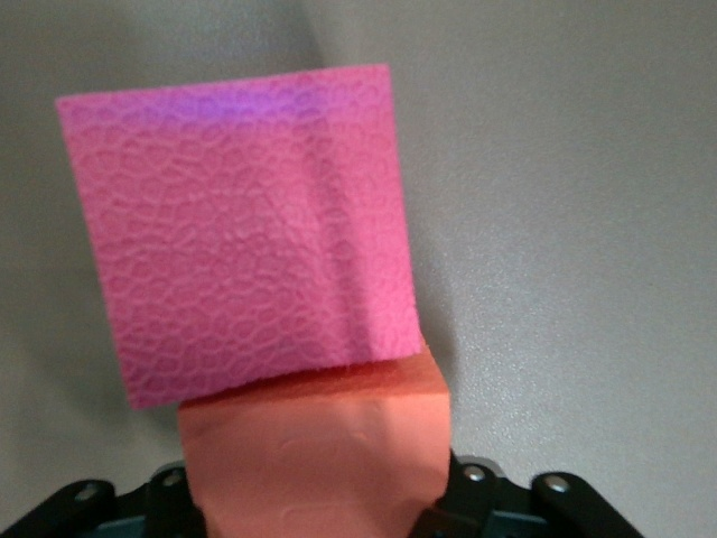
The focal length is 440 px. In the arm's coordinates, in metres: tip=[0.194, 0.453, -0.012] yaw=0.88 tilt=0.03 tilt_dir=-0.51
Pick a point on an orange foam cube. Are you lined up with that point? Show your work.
Orange foam cube: at (315, 450)
Going straight down, the gripper lands at: (332, 428)
Error right in the picture ≈ 0.000 m
Error up in the picture ≈ 0.028 m (measured parallel to the ground, though from here the point appears below the landing spot)
Picture right, in the arm's axes = (cos(yaw), sin(yaw)) = (cos(0.88), sin(0.88)) = (0.637, 0.771)
Picture up, in the arm's axes = (-sin(yaw), cos(yaw)) = (-0.771, 0.637)
Move = error right * picture right + error up * picture up = 0.000 * (0.637, 0.771) + 0.028 * (-0.771, 0.637) = (-0.022, 0.018) m
New position = tip + move = (0.194, 0.453) + (-0.022, 0.018) = (0.172, 0.471) m
Distance to move = sqrt((-0.022)^2 + 0.018^2) = 0.028 m
Lined up (within 0.02 m)? 0.028 >= 0.02, so no
